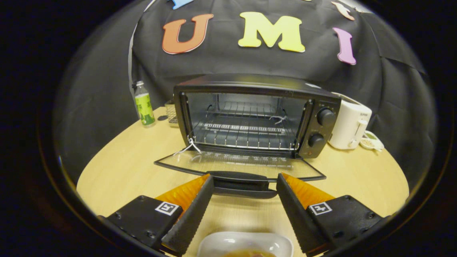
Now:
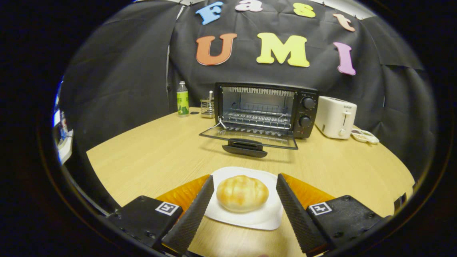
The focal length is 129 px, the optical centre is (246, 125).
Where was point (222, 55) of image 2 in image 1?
[193, 40]
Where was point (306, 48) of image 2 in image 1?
[300, 31]
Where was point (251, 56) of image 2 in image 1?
[231, 38]
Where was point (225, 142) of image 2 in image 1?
hidden
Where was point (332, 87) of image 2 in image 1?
[330, 77]
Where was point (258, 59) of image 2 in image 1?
[240, 42]
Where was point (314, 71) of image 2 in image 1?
[310, 57]
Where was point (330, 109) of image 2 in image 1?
[343, 115]
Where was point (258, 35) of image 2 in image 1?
[241, 14]
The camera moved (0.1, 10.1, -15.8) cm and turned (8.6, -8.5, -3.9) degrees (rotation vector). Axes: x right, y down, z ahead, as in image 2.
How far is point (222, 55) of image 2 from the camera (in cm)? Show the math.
Match in image 1: (193, 40)
Lens distortion: too large to triangulate
Depth ≈ 73.1 cm
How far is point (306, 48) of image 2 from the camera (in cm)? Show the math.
Match in image 1: (300, 31)
Lens distortion: too large to triangulate
Depth ≈ 64.7 cm
